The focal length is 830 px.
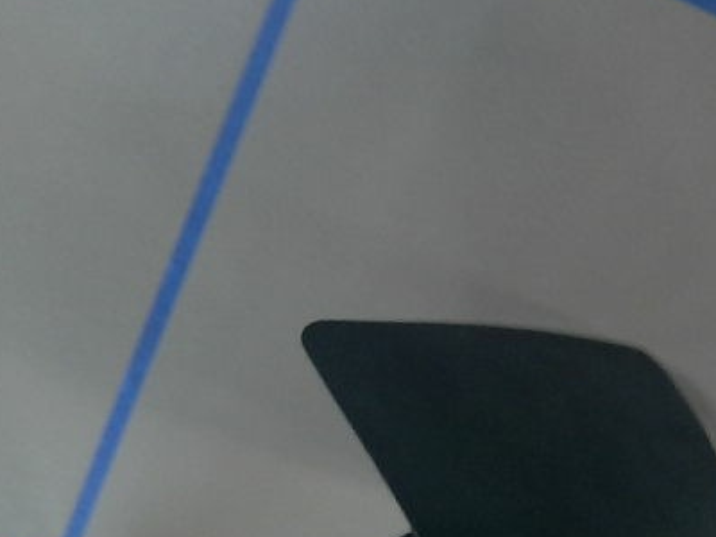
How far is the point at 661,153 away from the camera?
312 millimetres

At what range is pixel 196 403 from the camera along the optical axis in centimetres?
39.7

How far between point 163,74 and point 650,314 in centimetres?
23.1

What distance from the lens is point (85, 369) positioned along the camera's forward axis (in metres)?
0.413

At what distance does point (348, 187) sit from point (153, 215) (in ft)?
0.312

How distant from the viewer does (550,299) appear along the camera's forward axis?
13.19 inches

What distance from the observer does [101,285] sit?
15.80 inches

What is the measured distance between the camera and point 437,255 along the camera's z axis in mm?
347

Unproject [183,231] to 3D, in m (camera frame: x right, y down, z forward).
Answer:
(-0.079, -0.017, 0.383)

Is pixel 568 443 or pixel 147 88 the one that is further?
pixel 147 88

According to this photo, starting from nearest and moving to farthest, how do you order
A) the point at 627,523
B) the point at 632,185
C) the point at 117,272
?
1. the point at 627,523
2. the point at 632,185
3. the point at 117,272

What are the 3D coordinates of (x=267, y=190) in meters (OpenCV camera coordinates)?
(-0.039, -0.034, 0.366)

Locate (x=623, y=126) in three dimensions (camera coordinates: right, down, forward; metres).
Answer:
(0.103, -0.055, 0.315)

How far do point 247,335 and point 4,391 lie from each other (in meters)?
0.141

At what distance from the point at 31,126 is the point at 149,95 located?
6.4cm

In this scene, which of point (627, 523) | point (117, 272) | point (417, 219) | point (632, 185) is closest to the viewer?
point (627, 523)

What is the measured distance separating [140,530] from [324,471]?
0.354ft

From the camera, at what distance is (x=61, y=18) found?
382mm

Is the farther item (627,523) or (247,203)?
(247,203)

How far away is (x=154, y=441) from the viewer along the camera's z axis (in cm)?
40.8

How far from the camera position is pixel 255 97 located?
0.360 m
